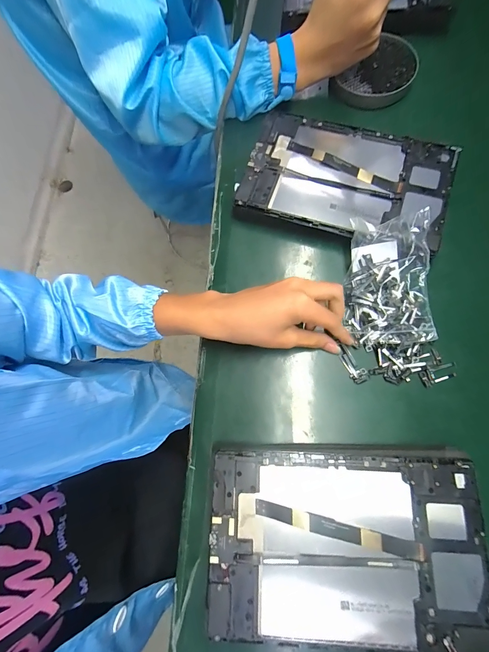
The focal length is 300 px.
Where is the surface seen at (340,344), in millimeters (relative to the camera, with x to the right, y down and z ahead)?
(105, 20, 326)

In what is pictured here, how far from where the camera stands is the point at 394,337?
318 millimetres

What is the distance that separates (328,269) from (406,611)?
0.334 meters

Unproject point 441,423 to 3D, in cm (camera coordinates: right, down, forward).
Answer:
(25.4, 12.6, 38.2)

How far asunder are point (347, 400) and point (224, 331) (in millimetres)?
254

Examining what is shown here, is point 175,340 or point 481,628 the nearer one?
point 481,628

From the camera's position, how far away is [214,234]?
38.3cm

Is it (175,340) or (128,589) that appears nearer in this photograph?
(128,589)

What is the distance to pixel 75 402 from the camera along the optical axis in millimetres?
247

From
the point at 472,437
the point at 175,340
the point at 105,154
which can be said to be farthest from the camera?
the point at 105,154

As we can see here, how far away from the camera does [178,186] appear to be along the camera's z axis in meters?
0.685

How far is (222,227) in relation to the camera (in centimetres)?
38.5

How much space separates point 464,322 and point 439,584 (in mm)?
300

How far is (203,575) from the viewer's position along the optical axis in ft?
0.936

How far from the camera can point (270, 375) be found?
329mm

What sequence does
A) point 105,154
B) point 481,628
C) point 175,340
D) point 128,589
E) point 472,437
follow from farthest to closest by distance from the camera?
point 105,154 > point 175,340 > point 472,437 > point 128,589 > point 481,628

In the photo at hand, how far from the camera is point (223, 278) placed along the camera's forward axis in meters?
0.368

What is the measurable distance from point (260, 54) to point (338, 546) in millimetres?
554

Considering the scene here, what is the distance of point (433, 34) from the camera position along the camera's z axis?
41.2 centimetres

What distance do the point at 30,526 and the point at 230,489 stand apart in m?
0.154

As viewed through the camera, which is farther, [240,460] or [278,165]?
[278,165]

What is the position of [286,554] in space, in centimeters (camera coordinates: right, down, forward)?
(3.7, 20.3, 26.4)

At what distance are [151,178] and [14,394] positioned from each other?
23.88 inches
